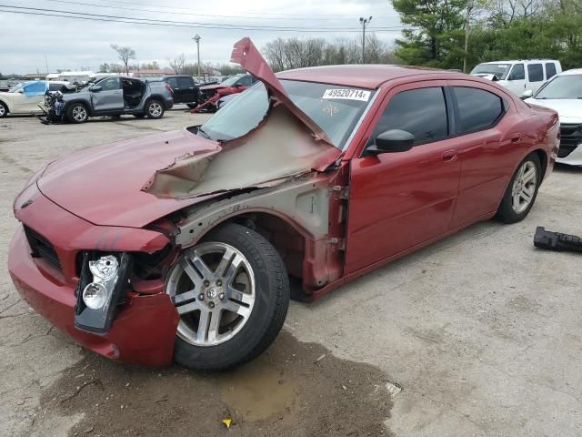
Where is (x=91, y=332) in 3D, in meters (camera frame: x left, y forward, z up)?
(0.95, 2.30, -0.54)

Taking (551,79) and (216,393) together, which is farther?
(551,79)

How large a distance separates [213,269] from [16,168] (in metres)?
7.41

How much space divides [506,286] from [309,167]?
1.94 m

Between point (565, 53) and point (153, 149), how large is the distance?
29.1 meters

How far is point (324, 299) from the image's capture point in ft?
11.6

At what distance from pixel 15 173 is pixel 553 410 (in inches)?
331

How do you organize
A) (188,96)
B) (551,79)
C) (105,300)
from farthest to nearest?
1. (188,96)
2. (551,79)
3. (105,300)

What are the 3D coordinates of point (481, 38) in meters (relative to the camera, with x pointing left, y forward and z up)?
(-12.54, 31.92, 11.82)

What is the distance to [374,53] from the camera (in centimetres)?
6062

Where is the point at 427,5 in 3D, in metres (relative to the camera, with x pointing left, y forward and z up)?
(-9.46, 33.50, 14.73)

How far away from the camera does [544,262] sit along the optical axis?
13.9ft

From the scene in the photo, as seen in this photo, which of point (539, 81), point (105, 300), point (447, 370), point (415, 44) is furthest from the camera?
point (415, 44)

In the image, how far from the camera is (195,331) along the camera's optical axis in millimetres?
2646

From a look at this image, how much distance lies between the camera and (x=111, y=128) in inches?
605

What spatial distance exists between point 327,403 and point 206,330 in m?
0.74

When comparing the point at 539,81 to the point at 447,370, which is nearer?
the point at 447,370

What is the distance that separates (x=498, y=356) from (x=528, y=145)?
2.76 meters

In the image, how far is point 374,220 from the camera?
3.37 m

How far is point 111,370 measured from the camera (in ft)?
8.84

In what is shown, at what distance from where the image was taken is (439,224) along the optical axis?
4.06 metres

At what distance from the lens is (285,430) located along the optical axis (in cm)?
228

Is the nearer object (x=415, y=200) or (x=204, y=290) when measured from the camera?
(x=204, y=290)
